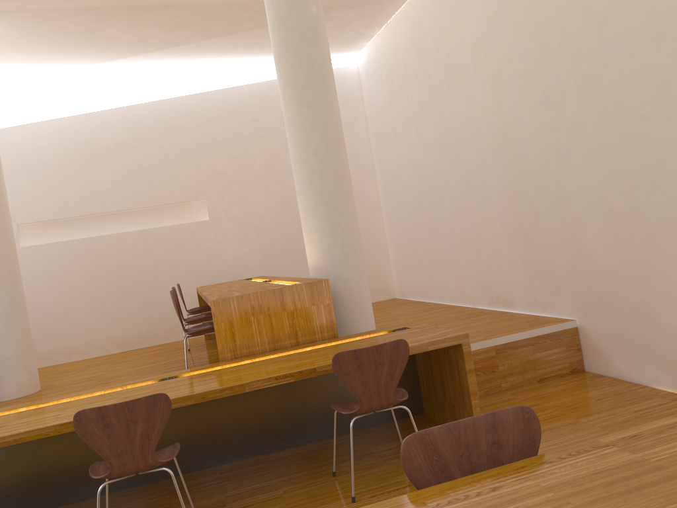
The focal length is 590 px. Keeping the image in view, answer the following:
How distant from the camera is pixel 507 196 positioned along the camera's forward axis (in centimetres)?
485

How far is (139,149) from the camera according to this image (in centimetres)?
698

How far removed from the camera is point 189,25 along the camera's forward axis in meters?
5.82

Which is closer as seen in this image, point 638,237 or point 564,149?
point 638,237

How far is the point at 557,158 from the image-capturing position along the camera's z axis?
4.16 m

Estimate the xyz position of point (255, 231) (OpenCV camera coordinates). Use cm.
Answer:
(-104, -28, 732)

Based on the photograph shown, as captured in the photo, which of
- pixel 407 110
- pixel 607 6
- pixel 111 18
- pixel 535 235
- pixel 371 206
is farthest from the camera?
pixel 371 206

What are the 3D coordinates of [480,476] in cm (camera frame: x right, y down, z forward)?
(33, 51, 136)

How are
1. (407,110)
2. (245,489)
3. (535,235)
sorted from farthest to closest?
(407,110) > (535,235) > (245,489)

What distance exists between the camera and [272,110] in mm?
7416

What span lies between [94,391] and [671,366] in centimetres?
334

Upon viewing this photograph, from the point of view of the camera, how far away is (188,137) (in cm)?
714

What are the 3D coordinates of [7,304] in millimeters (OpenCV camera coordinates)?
(-2763, 422, 4895)

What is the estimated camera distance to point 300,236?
294 inches

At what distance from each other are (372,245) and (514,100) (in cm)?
348

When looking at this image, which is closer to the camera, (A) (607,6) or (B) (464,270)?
(A) (607,6)

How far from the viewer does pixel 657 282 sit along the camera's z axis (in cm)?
347

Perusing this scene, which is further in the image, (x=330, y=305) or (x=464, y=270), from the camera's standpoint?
(x=464, y=270)

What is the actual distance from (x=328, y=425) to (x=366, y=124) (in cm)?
493

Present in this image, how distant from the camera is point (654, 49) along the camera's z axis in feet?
10.6

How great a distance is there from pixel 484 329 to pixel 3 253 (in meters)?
4.00

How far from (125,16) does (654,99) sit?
453 centimetres

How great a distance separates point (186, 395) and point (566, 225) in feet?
9.41
